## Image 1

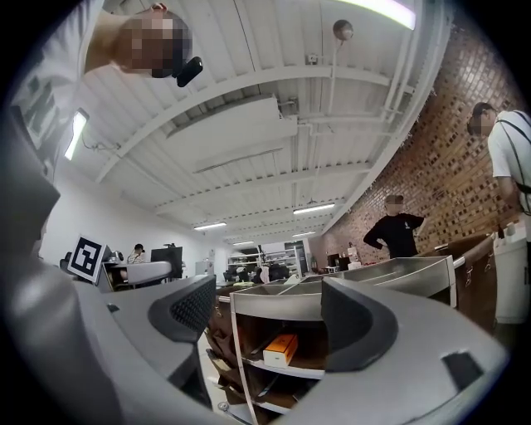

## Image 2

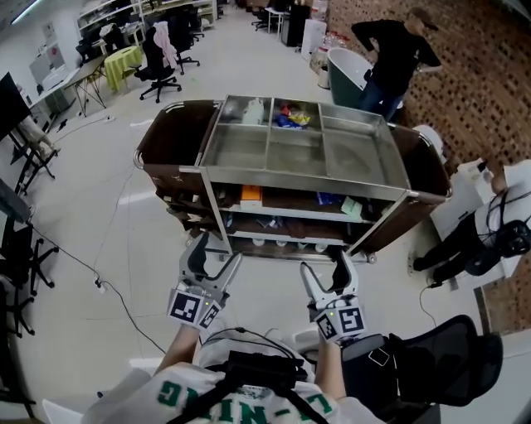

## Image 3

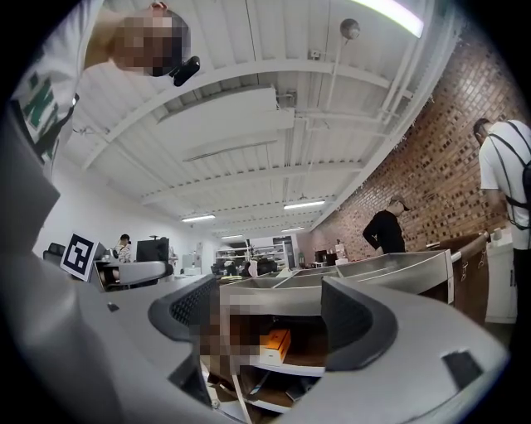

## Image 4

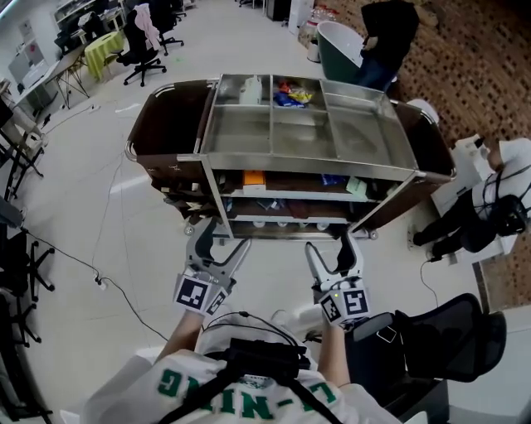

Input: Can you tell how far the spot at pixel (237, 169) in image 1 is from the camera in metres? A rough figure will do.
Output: 2.3
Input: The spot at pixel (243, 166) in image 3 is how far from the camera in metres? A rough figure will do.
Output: 2.4
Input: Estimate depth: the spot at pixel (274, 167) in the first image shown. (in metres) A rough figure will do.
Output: 2.4
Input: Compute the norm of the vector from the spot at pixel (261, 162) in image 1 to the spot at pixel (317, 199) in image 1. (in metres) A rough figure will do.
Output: 2.4
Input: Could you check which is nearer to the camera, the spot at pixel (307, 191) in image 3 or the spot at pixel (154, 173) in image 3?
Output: spot at pixel (154, 173) in image 3
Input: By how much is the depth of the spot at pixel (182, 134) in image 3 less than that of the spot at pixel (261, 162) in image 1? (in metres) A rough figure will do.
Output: 1.0
